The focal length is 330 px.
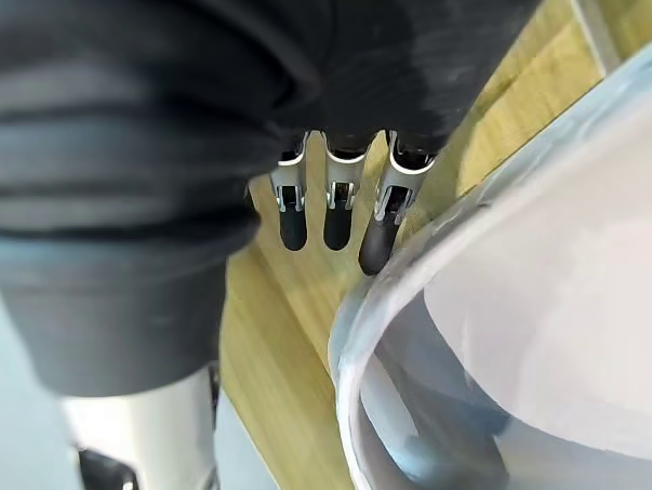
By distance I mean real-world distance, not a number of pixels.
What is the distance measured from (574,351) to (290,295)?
0.171 meters

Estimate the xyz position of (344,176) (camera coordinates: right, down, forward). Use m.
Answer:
(0.008, -0.028, 0.136)

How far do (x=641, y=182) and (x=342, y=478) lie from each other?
0.264 meters

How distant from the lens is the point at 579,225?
0.115 m

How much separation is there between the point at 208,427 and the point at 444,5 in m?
0.081

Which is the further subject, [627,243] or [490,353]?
[490,353]

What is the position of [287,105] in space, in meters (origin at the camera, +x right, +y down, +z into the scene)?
(-0.007, -0.024, 0.058)

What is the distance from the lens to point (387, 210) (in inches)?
5.20

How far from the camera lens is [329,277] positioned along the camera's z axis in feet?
0.675

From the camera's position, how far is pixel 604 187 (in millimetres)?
108

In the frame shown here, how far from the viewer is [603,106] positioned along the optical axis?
0.319 feet

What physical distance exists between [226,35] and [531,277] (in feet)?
0.430

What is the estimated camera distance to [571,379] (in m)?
0.129

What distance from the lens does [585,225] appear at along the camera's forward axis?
0.377 feet

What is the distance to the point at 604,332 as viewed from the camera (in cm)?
12.2

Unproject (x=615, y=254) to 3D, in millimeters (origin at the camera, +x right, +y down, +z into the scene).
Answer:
(102, 4, 116)

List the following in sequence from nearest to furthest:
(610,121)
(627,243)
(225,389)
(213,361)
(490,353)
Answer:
(213,361)
(610,121)
(627,243)
(490,353)
(225,389)

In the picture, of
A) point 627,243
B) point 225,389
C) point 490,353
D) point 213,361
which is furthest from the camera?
point 225,389

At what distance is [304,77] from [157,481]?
0.072 metres

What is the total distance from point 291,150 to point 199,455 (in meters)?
0.100

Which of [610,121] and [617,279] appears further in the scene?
[617,279]

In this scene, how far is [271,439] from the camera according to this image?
0.232 m
